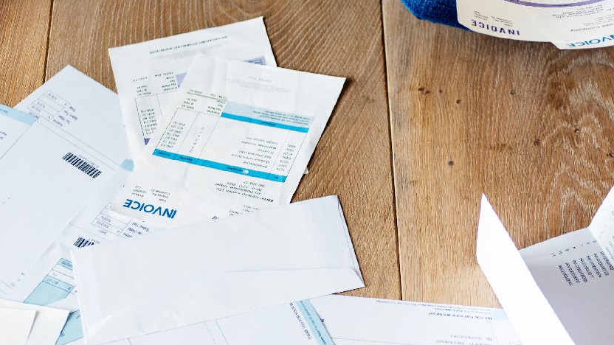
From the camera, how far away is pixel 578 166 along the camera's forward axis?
0.99 meters

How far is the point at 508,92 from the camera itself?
41.7 inches

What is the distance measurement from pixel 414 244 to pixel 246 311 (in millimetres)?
181

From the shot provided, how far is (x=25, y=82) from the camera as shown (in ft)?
3.83

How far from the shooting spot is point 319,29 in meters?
1.15

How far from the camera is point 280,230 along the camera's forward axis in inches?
39.5

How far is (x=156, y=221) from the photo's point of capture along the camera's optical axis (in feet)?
3.38

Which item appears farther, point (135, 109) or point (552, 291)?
point (135, 109)

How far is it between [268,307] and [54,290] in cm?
22

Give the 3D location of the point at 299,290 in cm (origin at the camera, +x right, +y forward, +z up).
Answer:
(-1, 96, -12)

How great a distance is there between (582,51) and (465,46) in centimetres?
14

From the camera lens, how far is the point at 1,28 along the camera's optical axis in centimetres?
122

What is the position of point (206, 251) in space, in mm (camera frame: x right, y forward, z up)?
(-101, 998, -81)

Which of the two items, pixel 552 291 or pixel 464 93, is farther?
pixel 464 93

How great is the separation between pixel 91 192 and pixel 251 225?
0.19m

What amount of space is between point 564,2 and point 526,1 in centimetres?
4

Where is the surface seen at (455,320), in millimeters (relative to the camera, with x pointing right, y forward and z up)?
(146, 921, -145)

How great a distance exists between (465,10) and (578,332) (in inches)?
13.5

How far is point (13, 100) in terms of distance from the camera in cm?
116

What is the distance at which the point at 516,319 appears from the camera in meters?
0.88
